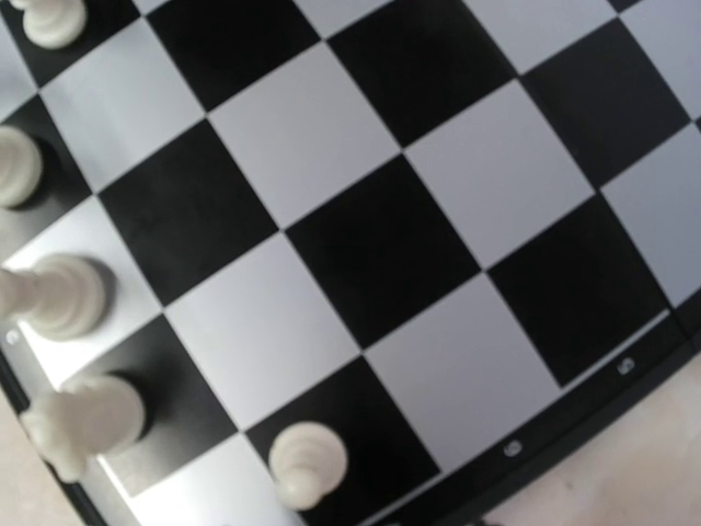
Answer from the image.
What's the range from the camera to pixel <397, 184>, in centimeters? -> 12.0 centimeters
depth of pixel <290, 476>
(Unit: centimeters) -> 9.5 centimeters
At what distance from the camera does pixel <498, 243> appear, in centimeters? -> 11.9 centimeters
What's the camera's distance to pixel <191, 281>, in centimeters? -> 12.0 centimeters
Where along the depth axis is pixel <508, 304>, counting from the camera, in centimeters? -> 11.8 centimeters
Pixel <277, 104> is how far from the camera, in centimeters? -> 12.2 centimeters
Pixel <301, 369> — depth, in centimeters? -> 11.8 centimeters
